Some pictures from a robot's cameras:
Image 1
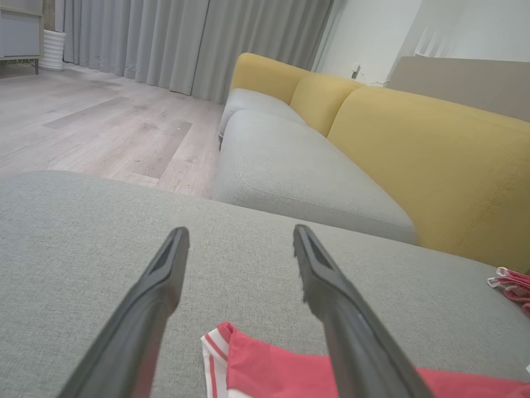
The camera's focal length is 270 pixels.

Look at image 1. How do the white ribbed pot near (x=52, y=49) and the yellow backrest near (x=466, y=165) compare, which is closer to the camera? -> yellow backrest
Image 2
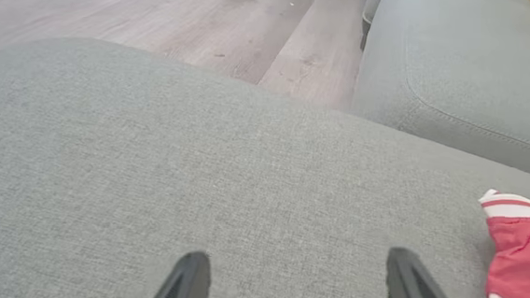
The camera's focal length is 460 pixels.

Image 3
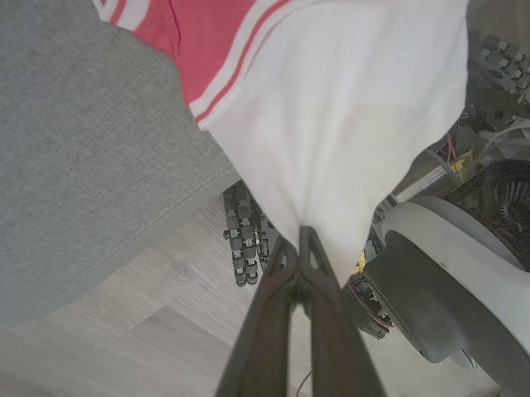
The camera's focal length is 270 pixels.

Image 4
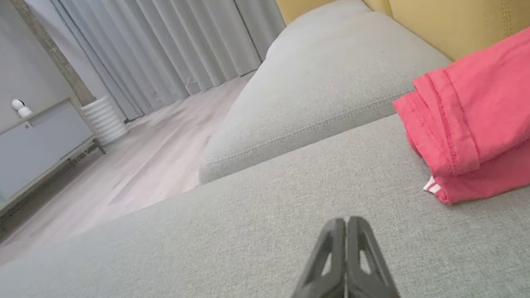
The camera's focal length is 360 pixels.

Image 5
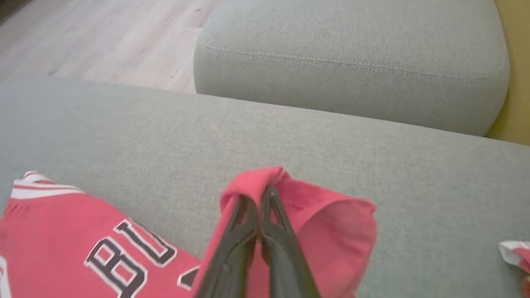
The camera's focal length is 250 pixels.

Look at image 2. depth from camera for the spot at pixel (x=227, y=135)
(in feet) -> 1.1
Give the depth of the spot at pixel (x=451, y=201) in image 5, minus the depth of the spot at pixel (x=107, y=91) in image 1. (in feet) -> -7.5
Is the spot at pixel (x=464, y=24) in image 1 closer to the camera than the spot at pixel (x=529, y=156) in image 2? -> No
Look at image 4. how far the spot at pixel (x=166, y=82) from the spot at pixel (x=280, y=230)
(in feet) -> 13.6
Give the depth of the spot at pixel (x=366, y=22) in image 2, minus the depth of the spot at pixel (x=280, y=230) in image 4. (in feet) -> 4.9
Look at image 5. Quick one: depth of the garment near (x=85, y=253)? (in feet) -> 0.5
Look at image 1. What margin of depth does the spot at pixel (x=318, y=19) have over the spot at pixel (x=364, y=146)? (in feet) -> 7.0
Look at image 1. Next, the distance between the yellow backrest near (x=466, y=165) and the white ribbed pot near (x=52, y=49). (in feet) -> 11.4
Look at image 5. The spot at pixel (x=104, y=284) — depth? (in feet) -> 0.5
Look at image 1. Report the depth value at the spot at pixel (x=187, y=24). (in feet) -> 10.6
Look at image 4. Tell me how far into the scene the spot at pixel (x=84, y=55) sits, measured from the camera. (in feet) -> 13.8
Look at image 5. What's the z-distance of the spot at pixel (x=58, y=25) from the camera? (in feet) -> 5.0
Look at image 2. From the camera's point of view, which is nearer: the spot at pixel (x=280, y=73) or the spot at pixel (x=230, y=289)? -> spot at pixel (x=230, y=289)
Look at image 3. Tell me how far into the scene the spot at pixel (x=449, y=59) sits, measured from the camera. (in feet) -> 0.3
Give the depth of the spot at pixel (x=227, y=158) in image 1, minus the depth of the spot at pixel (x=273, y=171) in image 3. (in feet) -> 2.7
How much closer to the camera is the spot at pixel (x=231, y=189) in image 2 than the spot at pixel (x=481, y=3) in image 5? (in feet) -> 0.6
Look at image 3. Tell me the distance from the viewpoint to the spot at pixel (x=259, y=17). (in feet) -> 0.4
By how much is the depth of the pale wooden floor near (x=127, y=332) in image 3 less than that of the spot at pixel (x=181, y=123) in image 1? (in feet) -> 5.1
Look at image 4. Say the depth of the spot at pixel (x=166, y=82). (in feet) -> 13.9
